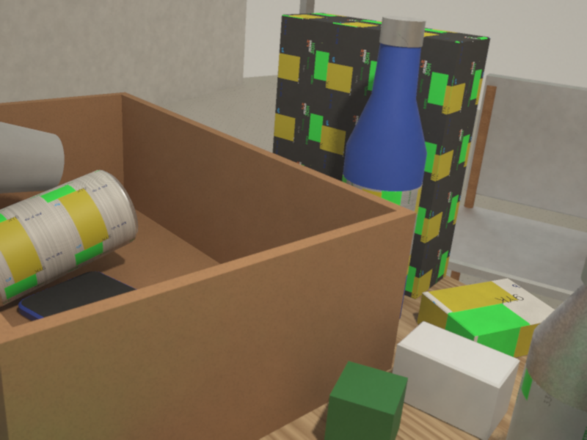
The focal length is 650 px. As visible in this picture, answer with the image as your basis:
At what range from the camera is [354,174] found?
0.475 m

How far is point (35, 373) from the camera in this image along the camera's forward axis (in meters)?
0.269

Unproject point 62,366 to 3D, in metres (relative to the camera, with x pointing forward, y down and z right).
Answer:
(0.276, 0.062, -0.098)

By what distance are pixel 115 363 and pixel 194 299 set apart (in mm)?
46

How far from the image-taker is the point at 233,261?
1.097 ft

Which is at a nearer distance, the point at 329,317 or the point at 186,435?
the point at 186,435

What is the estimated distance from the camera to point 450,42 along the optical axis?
481 millimetres

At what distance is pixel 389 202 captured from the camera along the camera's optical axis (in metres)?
0.431

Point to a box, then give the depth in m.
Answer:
[486,314], 0.488 m

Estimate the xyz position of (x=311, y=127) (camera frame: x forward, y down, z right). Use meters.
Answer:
(0.578, -0.082, 0.016)

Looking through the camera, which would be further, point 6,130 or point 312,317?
point 6,130

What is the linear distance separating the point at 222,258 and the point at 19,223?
0.177m

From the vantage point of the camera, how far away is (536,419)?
0.304 m

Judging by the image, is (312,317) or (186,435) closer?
(186,435)

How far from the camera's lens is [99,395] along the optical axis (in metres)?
0.295

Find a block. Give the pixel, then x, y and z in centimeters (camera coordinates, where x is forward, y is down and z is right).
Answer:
[365, 404], at (36.6, 10.3, 4.1)

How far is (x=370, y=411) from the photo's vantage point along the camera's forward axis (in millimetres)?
364

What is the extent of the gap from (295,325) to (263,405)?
0.051 m

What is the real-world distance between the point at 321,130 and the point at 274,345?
0.840 feet
